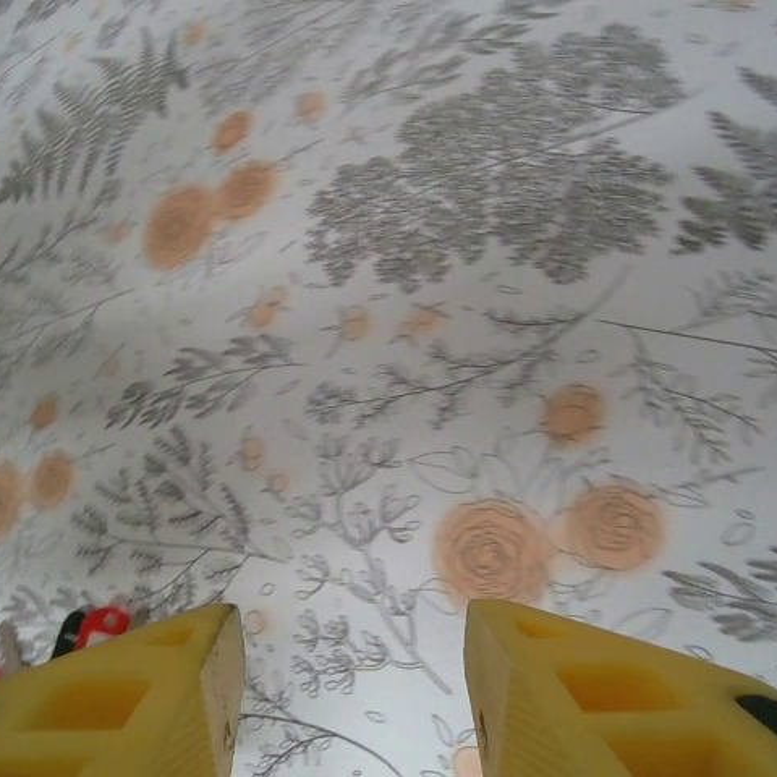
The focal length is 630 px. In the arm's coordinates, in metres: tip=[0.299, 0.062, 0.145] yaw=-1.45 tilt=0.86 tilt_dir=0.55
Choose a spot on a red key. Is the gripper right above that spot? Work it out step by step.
Red key: pixel (102, 619)
Spot straight below the gripper: (527, 610)
Error right in the image ≈ -0.173 m
Error up in the image ≈ -0.001 m
Image right, in the arm's axes = (cos(yaw), sin(yaw)) = (cos(-1.45), sin(-1.45)) = (0.121, -0.993)
Image up, in the arm's axes = (-sin(yaw), cos(yaw)) = (0.993, 0.121)
Move = error right * image right + error up * image up = -0.173 * (0.121, -0.993) + (-0.001) * (0.993, 0.121) = (-0.022, 0.172) m
Goal = tip + move = (0.299, 0.062) + (-0.022, 0.172) = (0.277, 0.234) m
Length of the move = sqrt((-0.022)^2 + 0.172^2) = 0.173 m
Lined up (within 0.02 m)? 0.173 >= 0.02, so no
